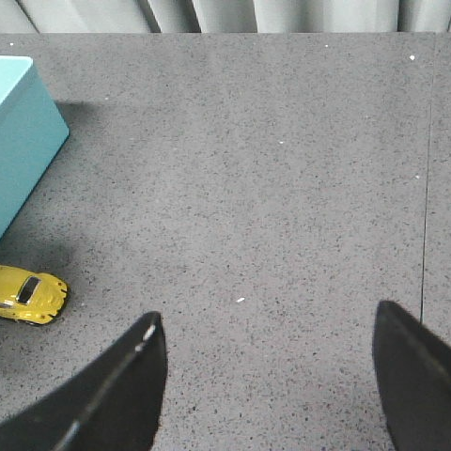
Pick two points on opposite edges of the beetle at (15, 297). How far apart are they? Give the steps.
Real size ≈ 4.4 cm
Endpoints: (13, 318), (20, 268)
Size in the image = √((20 − 13)² + (318 − 268)²) = 50 px
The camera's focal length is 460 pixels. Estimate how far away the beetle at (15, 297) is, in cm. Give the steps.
Depth = focal length × real size / size in the image = 460 × 4.4 / 50 = 40.5 cm
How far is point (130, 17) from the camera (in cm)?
67.1
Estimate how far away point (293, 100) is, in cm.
54.9
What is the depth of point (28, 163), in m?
0.510
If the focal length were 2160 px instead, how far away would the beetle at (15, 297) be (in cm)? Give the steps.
Depth = focal length × real size / size in the image = 2160 × 4.4 / 50 = 190.1 cm
